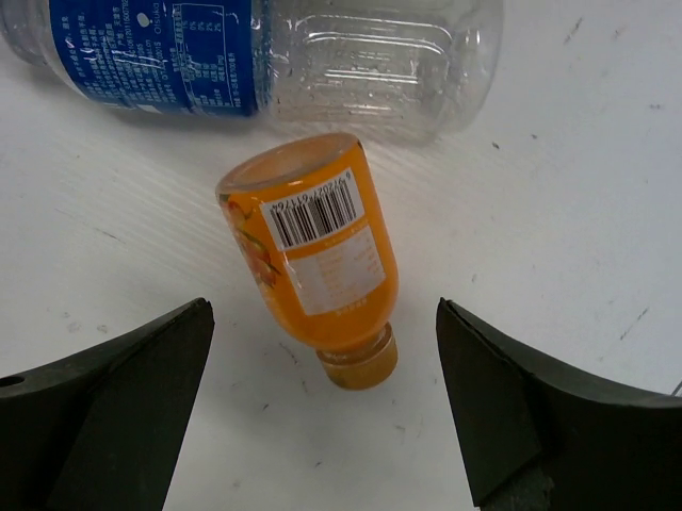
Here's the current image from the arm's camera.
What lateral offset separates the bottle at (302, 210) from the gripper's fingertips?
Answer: The left-right offset of the bottle at (302, 210) with respect to the end effector is 0.3 inches to the left.
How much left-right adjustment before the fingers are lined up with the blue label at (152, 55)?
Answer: Seen from the wrist camera, the blue label at (152, 55) is offset from the fingertips by 2.4 inches to the left.
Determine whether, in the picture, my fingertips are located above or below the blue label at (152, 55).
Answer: The fingertips appear below the blue label at (152, 55) in the picture.
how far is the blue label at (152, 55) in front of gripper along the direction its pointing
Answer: Along the gripper's pointing direction, the blue label at (152, 55) lies ahead of the fingertips by 2.7 inches.
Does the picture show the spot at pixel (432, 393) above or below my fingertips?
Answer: The spot at pixel (432, 393) appears below the fingertips in the picture.
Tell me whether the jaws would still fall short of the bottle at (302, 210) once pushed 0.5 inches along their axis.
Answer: Yes
